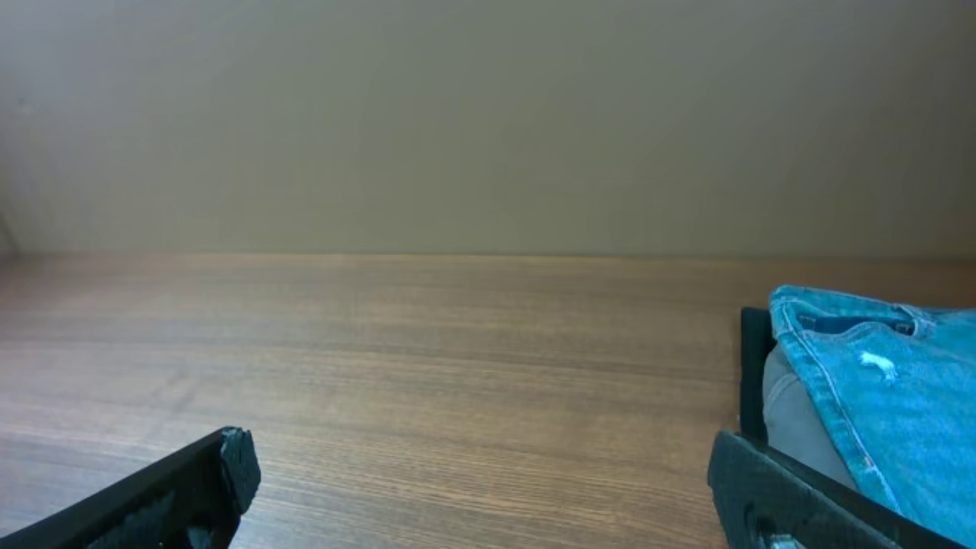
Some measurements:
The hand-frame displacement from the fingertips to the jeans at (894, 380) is 0.259 m right, 0.119 m down and 0.184 m forward.
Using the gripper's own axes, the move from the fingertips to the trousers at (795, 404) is 0.192 m right, 0.129 m down and 0.173 m forward.
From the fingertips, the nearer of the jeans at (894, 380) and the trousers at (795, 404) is the trousers.
